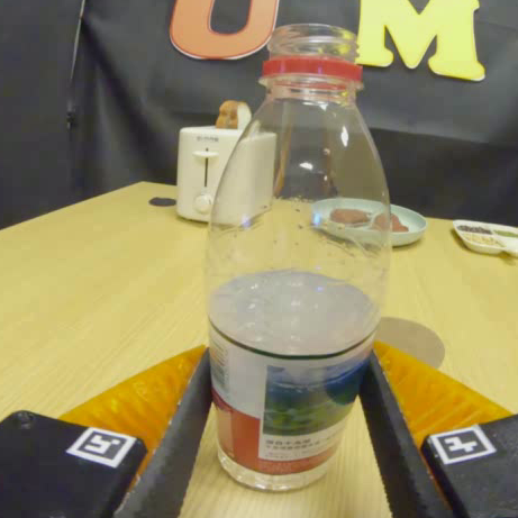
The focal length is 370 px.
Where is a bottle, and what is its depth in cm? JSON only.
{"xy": [296, 266], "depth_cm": 9.8}
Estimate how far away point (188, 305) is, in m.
0.319
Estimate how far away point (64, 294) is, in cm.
29.7
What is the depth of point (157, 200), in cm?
65.7
